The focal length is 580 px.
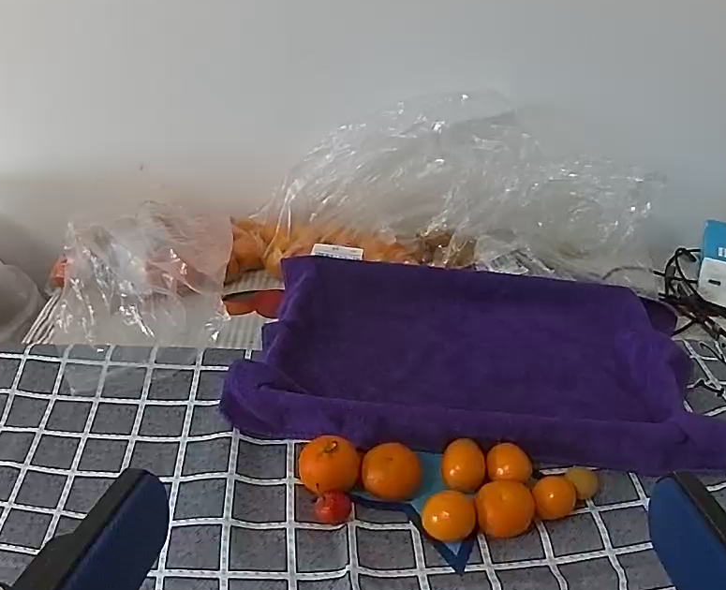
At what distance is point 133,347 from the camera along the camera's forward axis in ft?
1.604

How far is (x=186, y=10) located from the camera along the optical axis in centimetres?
56.7

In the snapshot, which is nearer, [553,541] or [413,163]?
[553,541]

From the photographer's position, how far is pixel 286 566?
329mm

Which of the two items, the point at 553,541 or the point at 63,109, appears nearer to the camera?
the point at 553,541

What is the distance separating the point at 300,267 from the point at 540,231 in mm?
272

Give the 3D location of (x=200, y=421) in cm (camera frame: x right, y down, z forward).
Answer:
(-12.9, 9.9, 43.4)

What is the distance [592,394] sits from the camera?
0.458 meters

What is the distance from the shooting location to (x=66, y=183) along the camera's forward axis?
661 millimetres

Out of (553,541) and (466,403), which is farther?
(466,403)

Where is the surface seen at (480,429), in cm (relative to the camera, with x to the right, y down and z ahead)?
(8.3, 9.6, 39.8)

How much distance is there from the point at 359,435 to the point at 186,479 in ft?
0.426

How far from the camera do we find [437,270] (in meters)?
0.571

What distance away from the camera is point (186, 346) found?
0.500 m

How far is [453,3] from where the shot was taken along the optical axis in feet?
1.883

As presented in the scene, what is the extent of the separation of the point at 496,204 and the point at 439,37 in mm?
200

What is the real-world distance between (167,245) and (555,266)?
0.403m

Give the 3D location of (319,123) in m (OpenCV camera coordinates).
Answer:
(-0.051, -0.197, 0.641)

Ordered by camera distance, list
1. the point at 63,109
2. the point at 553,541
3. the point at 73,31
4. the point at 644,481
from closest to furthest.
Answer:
the point at 553,541
the point at 644,481
the point at 73,31
the point at 63,109

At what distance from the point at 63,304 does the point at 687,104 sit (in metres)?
0.751

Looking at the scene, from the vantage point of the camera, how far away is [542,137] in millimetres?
639

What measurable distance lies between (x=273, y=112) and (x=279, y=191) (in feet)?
0.313

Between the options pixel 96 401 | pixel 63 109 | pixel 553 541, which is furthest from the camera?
pixel 63 109
